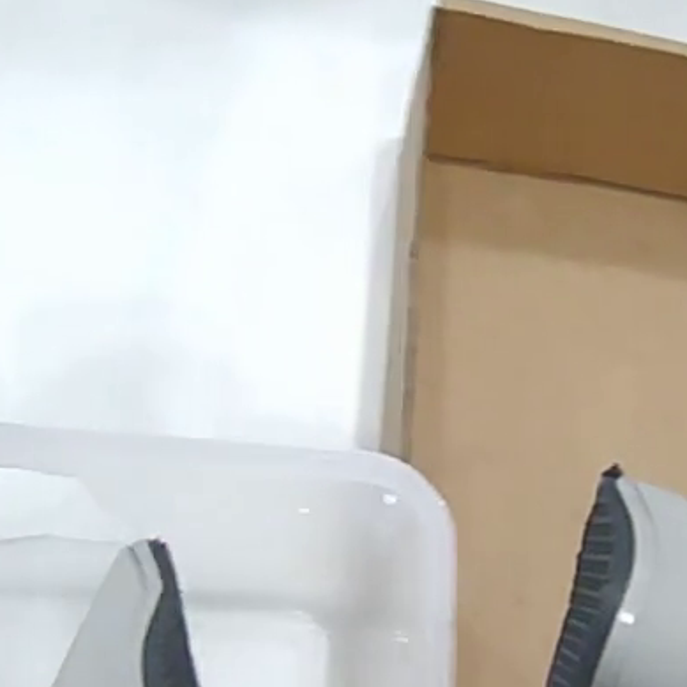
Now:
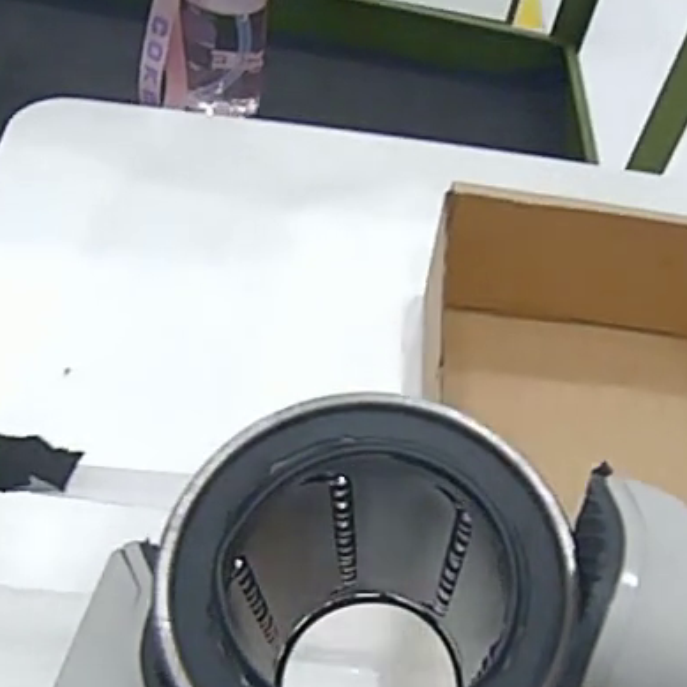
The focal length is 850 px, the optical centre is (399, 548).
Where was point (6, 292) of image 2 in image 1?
out of view
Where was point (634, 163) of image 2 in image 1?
out of view
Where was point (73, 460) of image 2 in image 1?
out of view
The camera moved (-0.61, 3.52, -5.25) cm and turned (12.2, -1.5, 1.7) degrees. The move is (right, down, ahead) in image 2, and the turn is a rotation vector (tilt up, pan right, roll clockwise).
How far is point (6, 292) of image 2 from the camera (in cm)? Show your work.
Same point in image 1: out of view, so can't triangulate
Depth ≈ 39.5 cm
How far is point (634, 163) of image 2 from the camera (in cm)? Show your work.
Same point in image 1: out of view, so can't triangulate
Depth ≈ 60.0 cm
